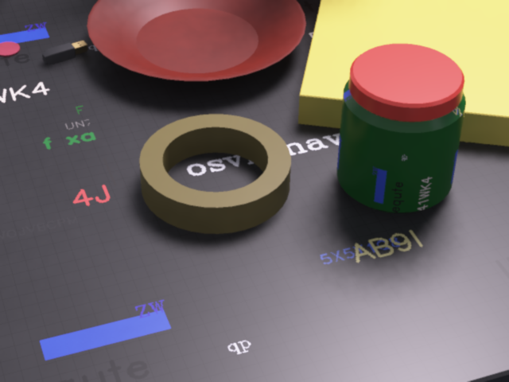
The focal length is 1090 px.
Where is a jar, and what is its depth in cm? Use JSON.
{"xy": [401, 127], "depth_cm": 72.2}
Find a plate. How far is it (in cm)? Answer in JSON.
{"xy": [196, 36], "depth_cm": 94.5}
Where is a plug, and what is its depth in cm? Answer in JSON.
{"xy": [64, 52], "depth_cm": 91.3}
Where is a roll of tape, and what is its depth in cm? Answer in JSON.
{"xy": [215, 205], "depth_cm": 74.0}
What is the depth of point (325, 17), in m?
0.926
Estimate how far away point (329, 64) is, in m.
0.871
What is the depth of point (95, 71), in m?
0.908
